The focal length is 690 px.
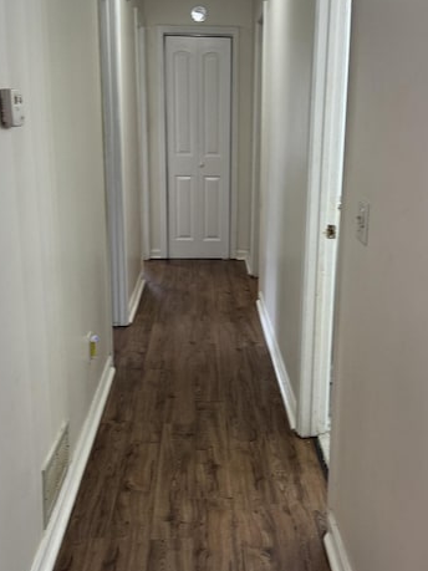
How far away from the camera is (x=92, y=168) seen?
3.16 meters

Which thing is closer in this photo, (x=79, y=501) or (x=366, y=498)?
(x=366, y=498)

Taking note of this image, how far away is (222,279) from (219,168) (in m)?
1.13

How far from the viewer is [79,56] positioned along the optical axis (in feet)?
9.28

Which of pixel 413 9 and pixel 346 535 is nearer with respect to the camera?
pixel 413 9

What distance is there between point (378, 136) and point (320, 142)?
3.25ft

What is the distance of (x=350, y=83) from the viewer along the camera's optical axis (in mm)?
2087

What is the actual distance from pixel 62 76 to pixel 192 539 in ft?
5.47

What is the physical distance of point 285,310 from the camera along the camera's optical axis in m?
3.57

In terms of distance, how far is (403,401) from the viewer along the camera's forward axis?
1469 millimetres

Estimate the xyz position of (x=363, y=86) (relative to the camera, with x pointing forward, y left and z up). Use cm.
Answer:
(190, -42, 55)

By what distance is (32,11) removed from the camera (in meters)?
2.07

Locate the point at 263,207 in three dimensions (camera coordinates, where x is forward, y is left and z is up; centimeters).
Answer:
(475, -34, 54)

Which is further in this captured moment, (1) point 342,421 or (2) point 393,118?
(1) point 342,421

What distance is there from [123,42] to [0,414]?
10.6 feet

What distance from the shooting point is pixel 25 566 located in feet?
6.50

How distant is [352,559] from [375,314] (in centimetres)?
77

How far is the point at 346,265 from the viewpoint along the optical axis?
83.8 inches

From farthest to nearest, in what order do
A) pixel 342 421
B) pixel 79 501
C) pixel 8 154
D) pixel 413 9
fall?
pixel 79 501 > pixel 342 421 > pixel 8 154 > pixel 413 9

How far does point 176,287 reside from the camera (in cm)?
553

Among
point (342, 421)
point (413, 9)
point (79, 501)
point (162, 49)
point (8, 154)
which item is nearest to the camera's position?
point (413, 9)

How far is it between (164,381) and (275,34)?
7.09 feet

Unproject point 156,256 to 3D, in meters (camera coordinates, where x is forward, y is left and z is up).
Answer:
(6.49, 0.53, 0.27)
